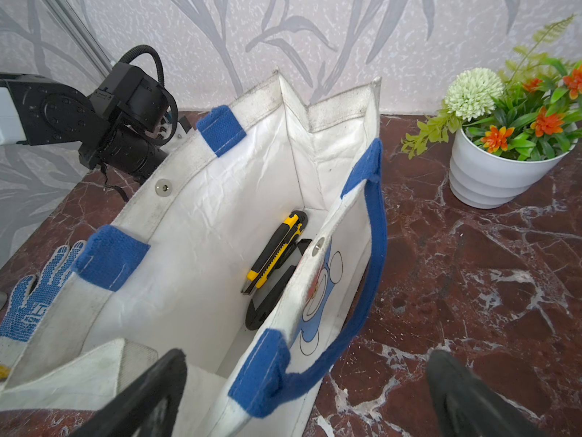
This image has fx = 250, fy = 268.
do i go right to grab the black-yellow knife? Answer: No.
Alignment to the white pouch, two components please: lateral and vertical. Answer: 4.1 centimetres left, 1.8 centimetres up.
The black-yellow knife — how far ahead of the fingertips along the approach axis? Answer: Roughly 25.8 centimetres.
